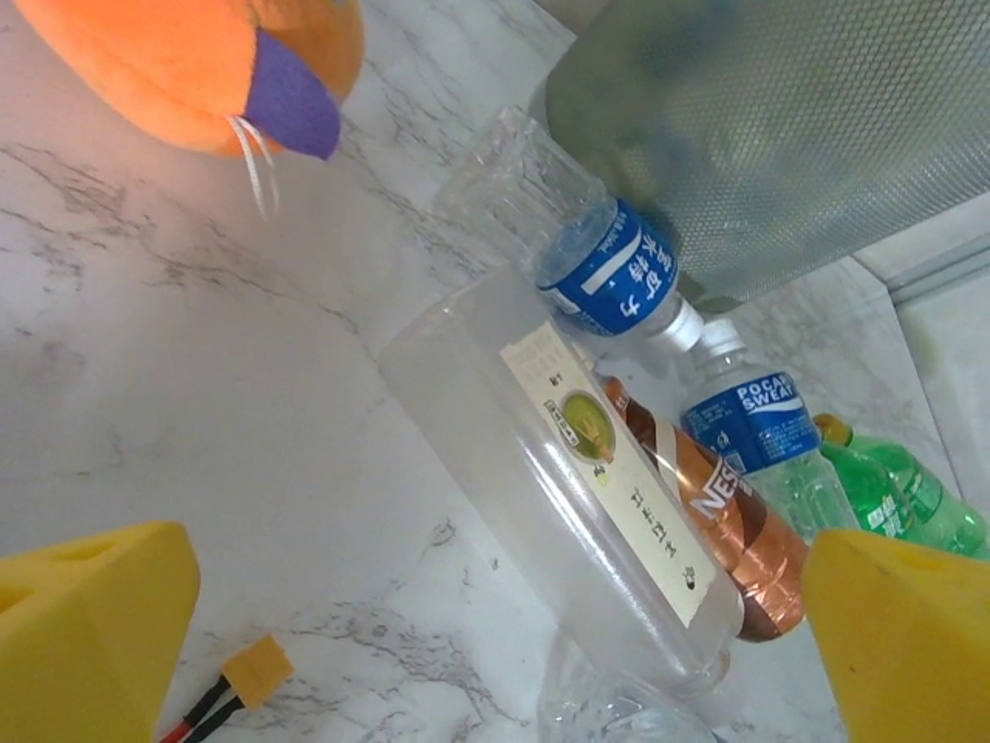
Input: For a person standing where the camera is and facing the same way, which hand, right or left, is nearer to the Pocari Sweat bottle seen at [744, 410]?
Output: right
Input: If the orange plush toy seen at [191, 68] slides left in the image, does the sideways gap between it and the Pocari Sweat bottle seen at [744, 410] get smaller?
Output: no
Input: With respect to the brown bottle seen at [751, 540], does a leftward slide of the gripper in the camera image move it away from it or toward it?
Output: away from it
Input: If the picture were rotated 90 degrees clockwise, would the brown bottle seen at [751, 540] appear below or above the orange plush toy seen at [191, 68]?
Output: below
